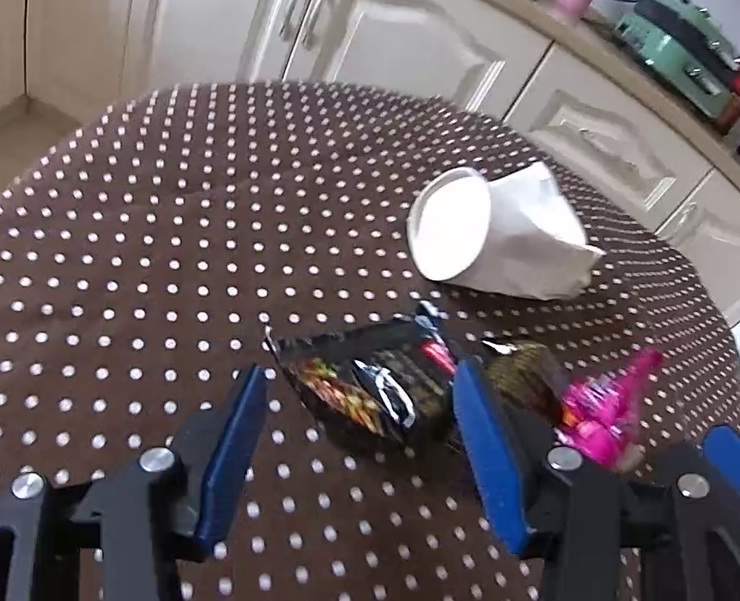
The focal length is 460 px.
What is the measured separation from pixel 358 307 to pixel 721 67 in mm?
929

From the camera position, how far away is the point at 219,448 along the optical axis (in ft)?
0.262

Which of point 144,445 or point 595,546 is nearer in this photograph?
point 595,546

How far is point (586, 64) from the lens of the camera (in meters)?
0.630

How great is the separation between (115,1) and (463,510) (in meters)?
1.107

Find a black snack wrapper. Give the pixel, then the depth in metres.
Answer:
(369,387), 0.162 metres

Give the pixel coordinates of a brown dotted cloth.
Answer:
(95, 295)

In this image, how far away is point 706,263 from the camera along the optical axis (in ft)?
2.669

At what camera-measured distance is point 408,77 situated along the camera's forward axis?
2.427ft

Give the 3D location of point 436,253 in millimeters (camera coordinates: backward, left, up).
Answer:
(-209, -31, 21)

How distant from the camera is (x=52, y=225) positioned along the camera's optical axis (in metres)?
0.151

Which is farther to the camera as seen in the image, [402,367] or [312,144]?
[312,144]

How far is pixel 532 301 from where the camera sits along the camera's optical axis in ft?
0.786

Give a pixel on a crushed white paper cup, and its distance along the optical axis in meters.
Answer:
[495, 236], 0.188 meters

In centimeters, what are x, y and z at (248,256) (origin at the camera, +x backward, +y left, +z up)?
(-18.4, 5.0, 1.8)

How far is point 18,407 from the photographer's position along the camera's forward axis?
111 mm

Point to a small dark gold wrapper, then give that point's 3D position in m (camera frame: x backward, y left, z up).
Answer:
(525, 369), at (-0.186, -0.066, -0.030)

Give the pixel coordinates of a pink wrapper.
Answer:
(606, 406)

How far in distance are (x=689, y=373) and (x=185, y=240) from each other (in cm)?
32.4

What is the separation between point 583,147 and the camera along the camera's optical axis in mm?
738

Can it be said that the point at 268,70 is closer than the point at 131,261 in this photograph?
No

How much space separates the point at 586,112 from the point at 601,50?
0.118 meters
